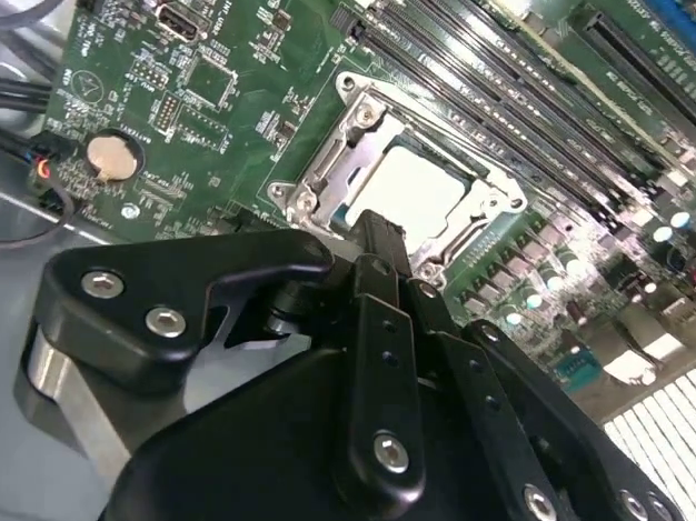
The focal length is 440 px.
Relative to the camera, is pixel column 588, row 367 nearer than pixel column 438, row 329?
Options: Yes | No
No
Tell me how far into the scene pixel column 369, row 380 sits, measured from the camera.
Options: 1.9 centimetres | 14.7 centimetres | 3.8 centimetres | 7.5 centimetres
7.5 centimetres
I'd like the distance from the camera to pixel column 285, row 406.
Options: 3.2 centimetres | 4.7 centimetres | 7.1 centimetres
7.1 centimetres
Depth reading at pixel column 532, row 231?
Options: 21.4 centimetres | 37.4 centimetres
21.4 centimetres
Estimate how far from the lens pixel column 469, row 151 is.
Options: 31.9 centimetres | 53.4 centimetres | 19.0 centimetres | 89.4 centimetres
19.0 centimetres
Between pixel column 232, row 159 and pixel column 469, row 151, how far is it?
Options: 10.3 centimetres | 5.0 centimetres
10.3 centimetres
